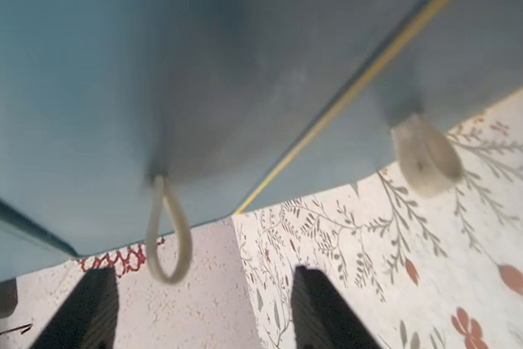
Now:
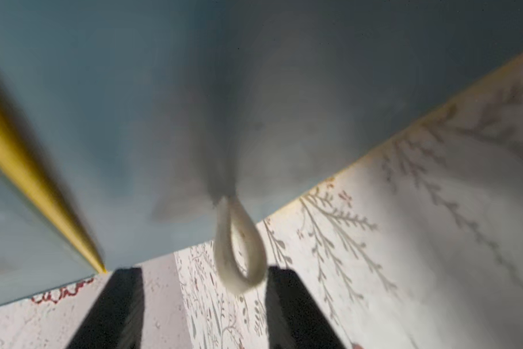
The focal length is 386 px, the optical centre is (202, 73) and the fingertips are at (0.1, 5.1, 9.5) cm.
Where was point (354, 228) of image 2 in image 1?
[511, 154]
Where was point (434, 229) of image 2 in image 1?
out of view
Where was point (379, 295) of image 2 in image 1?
out of view
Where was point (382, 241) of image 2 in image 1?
out of view
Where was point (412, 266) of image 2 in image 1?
out of view
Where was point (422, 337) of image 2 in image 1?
out of view
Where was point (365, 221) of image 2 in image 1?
out of view
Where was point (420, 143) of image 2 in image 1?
out of view
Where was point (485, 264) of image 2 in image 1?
out of view
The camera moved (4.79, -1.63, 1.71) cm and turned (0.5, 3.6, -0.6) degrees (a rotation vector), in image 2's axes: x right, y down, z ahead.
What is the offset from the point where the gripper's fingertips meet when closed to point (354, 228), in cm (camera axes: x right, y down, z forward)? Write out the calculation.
In image 1: (511, 154)
Lens distortion: small
With the camera's turn undone = (511, 154) rotated by (-0.5, -3.6, 0.6) degrees = (473, 157)
Parallax in x = 473 - 354 = 119 px
Pixels from centre = 473 - 202 = 271 px
Depth = (focal length · move right - pixels from centre · move ahead) / parallax = (386 · 4.79 - 271 · 1.71) / 119 = (1848.94 - 463.41) / 119 = 1385.53 / 119 = 11.6 cm
Right of the camera ≈ 4.6 cm
Down from the camera ≈ 4.4 cm
Offset = (right, down, depth) - fingertips = (4.6, 4.4, 11.6) - (0.1, 5.1, 9.5) = (4.5, -0.7, 2.1) cm
Would the fingertips close on that exact spot? no
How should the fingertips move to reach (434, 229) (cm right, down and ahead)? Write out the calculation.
In image 1: out of view, so can't triangulate
Estimated depth ≈ 8.7 cm
Right of the camera ≈ 5.3 cm
Down from the camera ≈ 3.3 cm
Offset = (right, down, depth) - fingertips = (5.3, 3.3, 8.7) - (0.1, 5.1, 9.5) = (5.2, -1.8, -0.8) cm
Would the fingertips close on that exact spot? no
